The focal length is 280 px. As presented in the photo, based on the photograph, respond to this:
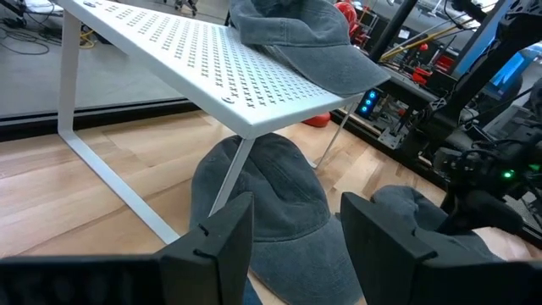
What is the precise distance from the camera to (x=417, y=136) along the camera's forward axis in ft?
2.115

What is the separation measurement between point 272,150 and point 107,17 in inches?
7.37

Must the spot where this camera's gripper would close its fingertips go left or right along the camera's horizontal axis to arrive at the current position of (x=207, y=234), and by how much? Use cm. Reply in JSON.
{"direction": "left", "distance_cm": 2.7}

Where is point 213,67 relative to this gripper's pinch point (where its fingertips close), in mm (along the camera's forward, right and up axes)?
(110, -58, 89)

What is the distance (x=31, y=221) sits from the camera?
0.216 m

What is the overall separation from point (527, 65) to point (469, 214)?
836 millimetres

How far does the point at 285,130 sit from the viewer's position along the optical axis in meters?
0.535

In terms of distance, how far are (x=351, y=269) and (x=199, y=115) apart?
0.323 metres

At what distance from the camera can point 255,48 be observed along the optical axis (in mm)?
331

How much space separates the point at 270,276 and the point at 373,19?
3.855 metres

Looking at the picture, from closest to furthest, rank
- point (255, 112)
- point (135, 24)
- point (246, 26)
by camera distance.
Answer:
point (255, 112) → point (135, 24) → point (246, 26)

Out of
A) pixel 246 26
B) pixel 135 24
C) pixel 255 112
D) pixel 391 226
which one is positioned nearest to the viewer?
pixel 391 226

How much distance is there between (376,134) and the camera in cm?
67.8

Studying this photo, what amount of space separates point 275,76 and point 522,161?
0.364m

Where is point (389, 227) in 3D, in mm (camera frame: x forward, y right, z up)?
(74, 31, -20)

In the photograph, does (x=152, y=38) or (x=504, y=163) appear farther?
(x=504, y=163)

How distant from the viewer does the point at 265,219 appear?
26.5 centimetres

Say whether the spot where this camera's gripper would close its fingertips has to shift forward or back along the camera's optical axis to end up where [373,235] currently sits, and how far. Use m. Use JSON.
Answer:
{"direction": "back", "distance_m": 0.032}

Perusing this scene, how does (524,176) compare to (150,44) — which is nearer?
(150,44)

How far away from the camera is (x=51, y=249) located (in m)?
0.206

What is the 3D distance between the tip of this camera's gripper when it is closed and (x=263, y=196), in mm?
164

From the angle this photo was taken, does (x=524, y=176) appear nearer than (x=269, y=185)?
No

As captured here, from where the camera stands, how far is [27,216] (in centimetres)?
21.8

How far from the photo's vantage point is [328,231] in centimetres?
27.5

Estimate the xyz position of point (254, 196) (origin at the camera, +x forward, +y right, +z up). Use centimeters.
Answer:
(26.9, -1.9, -4.1)

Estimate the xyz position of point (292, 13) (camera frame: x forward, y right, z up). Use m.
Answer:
(0.323, 0.023, 0.166)

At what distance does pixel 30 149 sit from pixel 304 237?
28.6 centimetres
